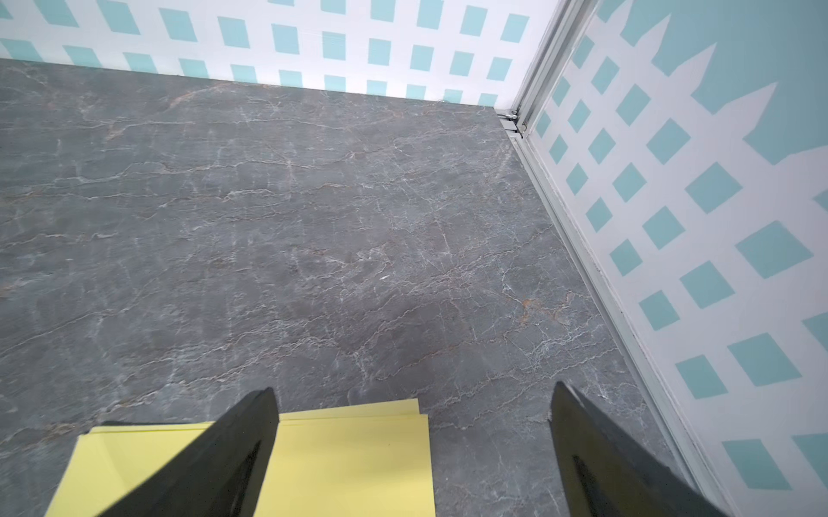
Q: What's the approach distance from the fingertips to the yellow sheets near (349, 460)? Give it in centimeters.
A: 4.1 centimeters.
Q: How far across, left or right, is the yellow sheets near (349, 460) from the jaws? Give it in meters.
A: Left 0.036 meters.
